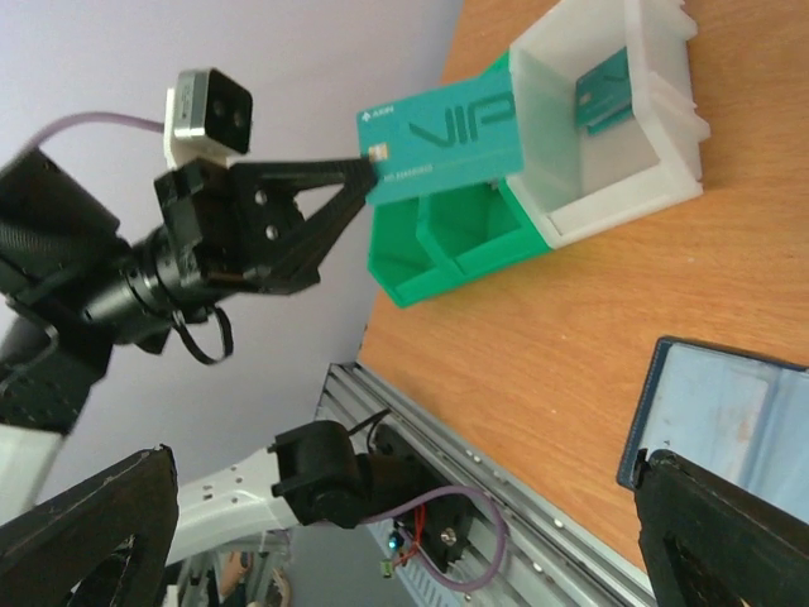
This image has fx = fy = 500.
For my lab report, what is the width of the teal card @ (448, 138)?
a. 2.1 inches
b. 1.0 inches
a
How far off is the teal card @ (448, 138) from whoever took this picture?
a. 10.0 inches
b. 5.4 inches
a
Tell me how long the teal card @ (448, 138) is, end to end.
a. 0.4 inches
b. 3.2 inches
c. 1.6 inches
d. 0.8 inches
b
